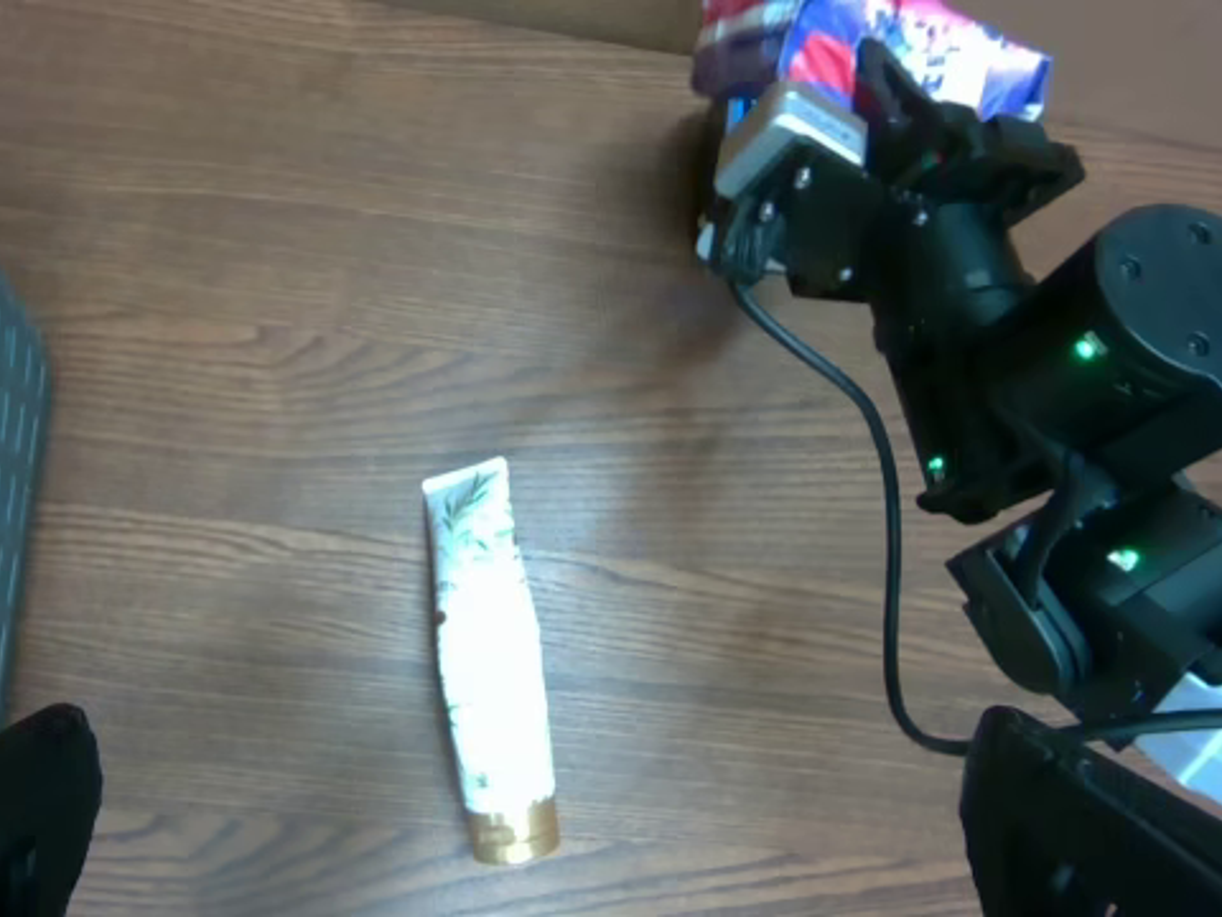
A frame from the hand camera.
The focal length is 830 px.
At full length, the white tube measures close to 21 cm.
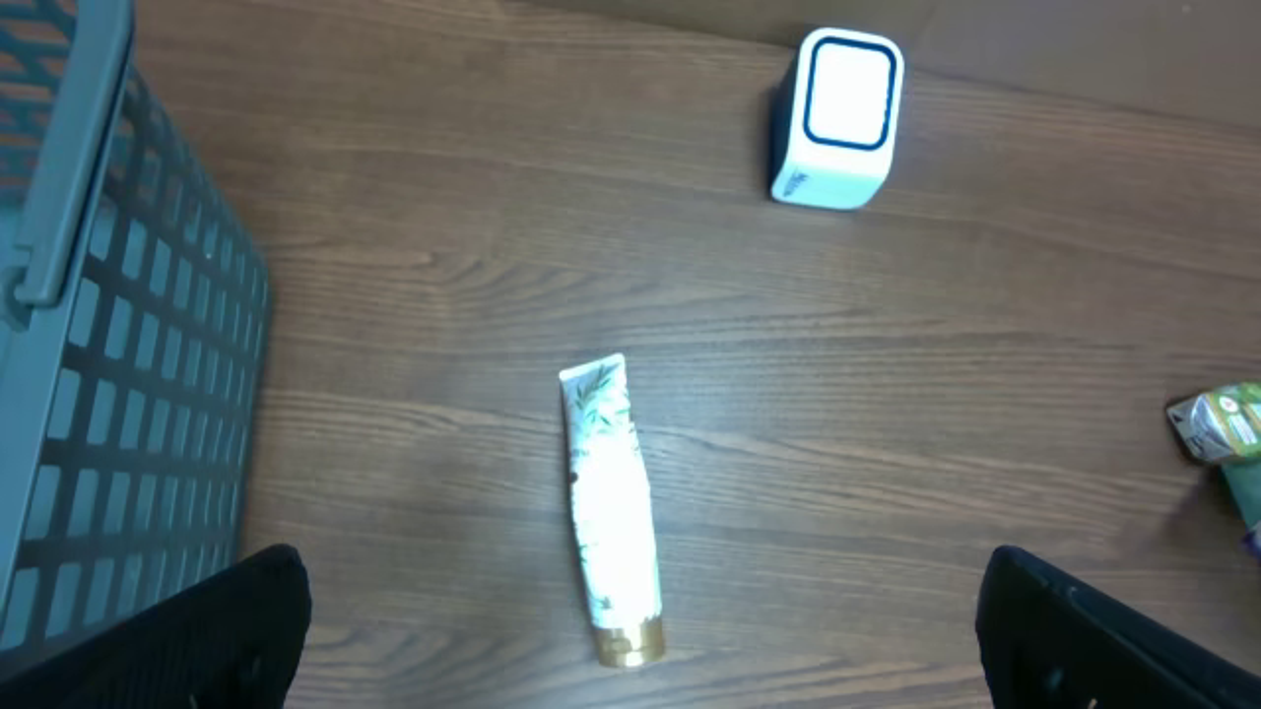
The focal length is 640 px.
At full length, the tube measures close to 21 cm.
